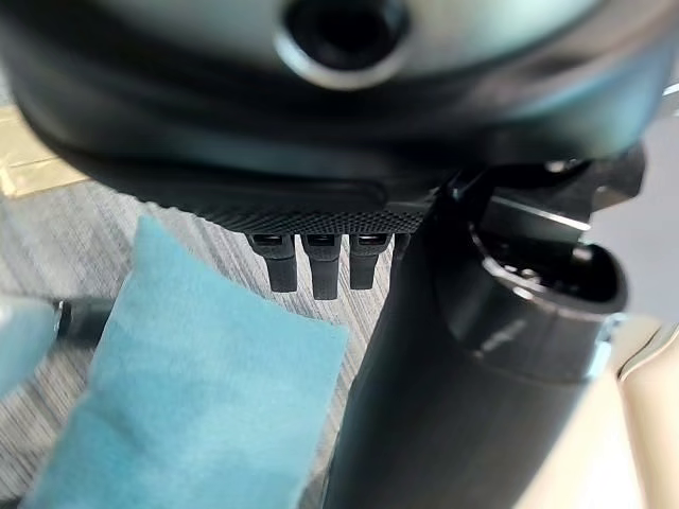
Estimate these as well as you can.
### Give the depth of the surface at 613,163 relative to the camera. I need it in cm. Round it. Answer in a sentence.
The distance from the camera to the surface at 613,163 is 6cm.

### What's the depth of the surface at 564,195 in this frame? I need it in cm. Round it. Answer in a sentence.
Measured from the camera, the surface at 564,195 is 6cm away.

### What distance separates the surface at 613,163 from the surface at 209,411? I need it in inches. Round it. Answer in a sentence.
The surface at 209,411 lies at a distance from the surface at 613,163 of about 15in.

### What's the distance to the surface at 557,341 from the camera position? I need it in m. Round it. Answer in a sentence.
The surface at 557,341 lies at roughly 0.06m from the camera.

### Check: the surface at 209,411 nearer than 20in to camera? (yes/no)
yes

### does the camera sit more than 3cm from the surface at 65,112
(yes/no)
yes

